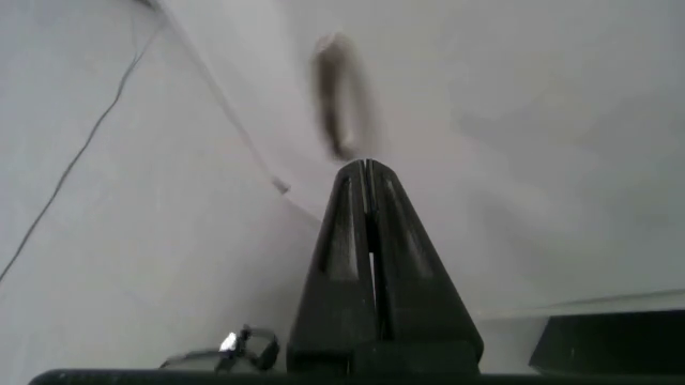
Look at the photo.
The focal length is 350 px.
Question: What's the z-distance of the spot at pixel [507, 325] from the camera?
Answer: 75.0 cm.

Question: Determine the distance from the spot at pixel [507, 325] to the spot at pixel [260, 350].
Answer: They're about 53.8 cm apart.

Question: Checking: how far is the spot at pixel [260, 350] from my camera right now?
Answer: Roughly 76.2 cm.

